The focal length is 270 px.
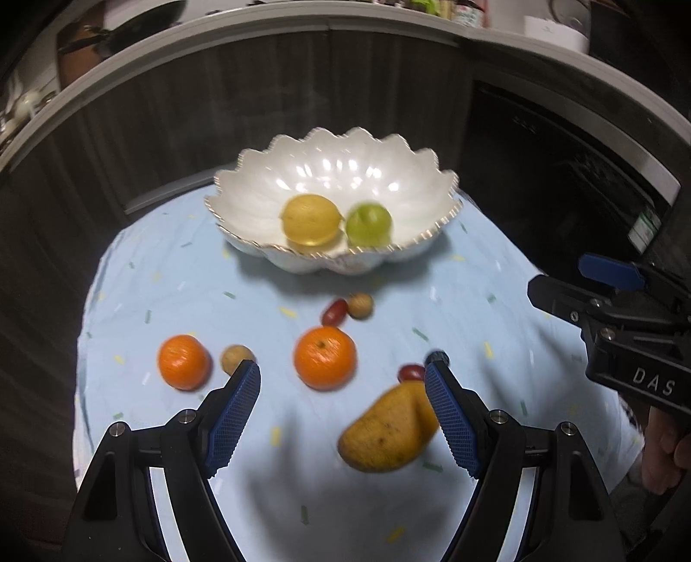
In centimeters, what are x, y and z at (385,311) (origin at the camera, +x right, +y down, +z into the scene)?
(3.9, 1.6, 23.7)

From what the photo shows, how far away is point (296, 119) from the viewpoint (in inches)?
20.50

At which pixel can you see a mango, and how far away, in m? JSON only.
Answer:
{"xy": [389, 432], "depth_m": 0.145}

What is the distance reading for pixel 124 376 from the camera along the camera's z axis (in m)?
0.185

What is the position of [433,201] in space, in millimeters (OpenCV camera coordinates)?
(107, -109, 287)

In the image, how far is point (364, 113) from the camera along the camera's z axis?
55.3 cm

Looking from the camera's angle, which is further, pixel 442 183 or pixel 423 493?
pixel 442 183

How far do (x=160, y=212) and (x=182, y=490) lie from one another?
1.452 feet

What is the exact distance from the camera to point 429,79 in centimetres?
50.0

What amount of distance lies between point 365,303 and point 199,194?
34.0 centimetres

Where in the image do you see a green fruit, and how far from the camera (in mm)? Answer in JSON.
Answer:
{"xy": [368, 225], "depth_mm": 234}

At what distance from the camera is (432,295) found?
0.806ft

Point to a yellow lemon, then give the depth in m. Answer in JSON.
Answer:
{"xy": [310, 220], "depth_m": 0.232}

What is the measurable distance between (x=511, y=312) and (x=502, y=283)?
0.121 ft

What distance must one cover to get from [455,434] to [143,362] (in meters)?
0.260

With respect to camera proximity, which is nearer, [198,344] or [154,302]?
[198,344]

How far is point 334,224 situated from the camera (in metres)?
0.243

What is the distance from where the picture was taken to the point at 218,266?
0.897 feet

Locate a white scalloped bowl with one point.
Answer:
[402,242]

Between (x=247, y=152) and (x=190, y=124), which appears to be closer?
(x=247, y=152)

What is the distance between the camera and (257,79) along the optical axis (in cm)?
41.0
